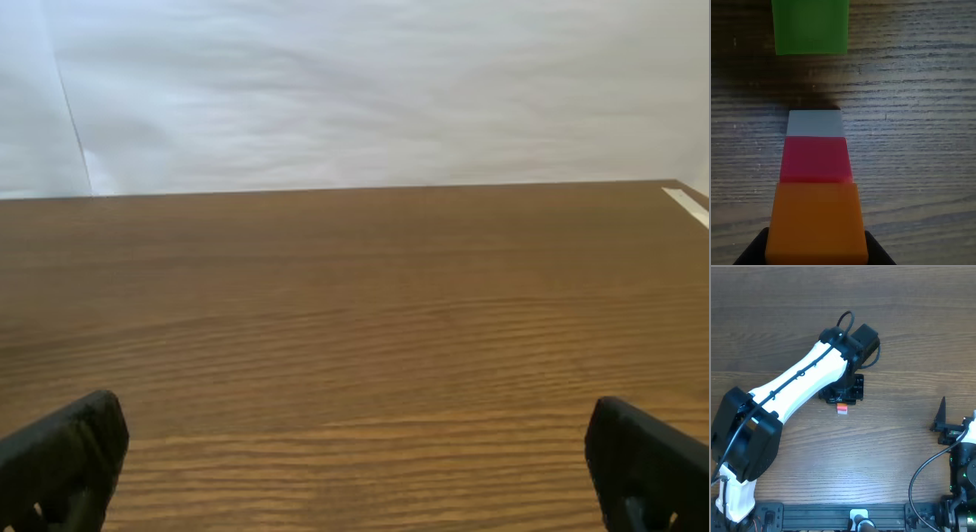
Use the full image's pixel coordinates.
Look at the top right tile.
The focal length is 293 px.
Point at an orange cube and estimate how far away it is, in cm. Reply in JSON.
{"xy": [815, 216], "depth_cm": 8.5}
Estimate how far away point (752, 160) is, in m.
0.163
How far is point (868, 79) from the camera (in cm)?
13.8
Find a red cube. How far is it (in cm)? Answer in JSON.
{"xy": [815, 160], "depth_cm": 10.8}
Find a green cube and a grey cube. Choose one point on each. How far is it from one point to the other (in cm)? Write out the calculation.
Green cube: at (810, 14), depth ≈ 9.8 cm
Grey cube: at (814, 122), depth ≈ 13.3 cm
Gap across the image ≈ 3.4 cm
Depth gap = 13.3 - 9.8 = 3.5 cm
Distance = sqrt(gap across the image^2 + depth gap^2) = sqrt(3.4^2 + 3.5^2) = 4.9 cm
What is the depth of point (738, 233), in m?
0.194
